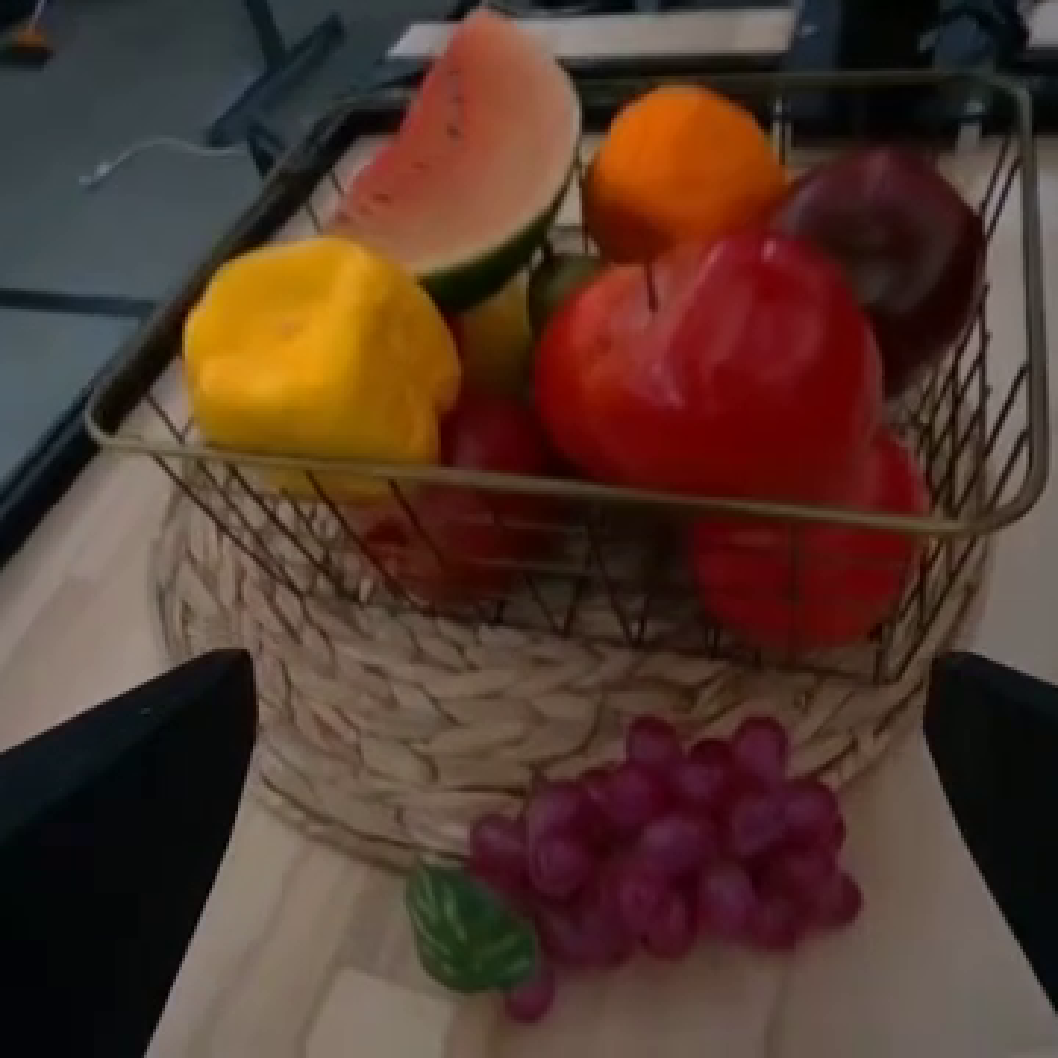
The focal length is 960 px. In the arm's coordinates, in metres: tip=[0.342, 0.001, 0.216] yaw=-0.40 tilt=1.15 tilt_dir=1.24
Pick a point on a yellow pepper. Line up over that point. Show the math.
Yellow pepper: pixel (318, 351)
Going straight down, the gripper lands: below the picture
Error right in the picture ~ -0.077 m
Error up in the picture ~ 0.166 m
Picture right, in the arm's axes = (cos(yaw), sin(yaw)) = (cos(-0.40), sin(-0.40)) = (0.921, -0.389)
Picture up, in the arm's axes = (-sin(yaw), cos(yaw)) = (0.389, 0.921)
Move = error right * picture right + error up * picture up = -0.077 * (0.921, -0.389) + 0.166 * (0.389, 0.921) = (-0.006, 0.183) m
Target = tip + move = (0.342, 0.001) + (-0.006, 0.183) = (0.336, 0.184) m
Distance to move = sqrt((-0.006)**2 + 0.183**2) = 0.183 m
Lined up before moving (within 0.02 m)? 0.183 >= 0.02, so no
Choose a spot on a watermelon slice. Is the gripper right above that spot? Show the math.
Watermelon slice: pixel (465, 154)
Going straight down, the gripper lands: below the picture
Error right in the picture ~ -0.039 m
Error up in the picture ~ 0.277 m
Picture right, in the arm's axes = (cos(yaw), sin(yaw)) = (cos(-0.40), sin(-0.40)) = (0.921, -0.389)
Picture up, in the arm's axes = (-sin(yaw), cos(yaw)) = (0.389, 0.921)
Move = error right * picture right + error up * picture up = -0.039 * (0.921, -0.389) + 0.277 * (0.389, 0.921) = (0.072, 0.270) m
Target = tip + move = (0.342, 0.001) + (0.072, 0.270) = (0.414, 0.271) m
Distance to move = sqrt(0.072**2 + 0.270**2) = 0.279 m
Lined up (within 0.02 m)? 0.279 >= 0.02, so no
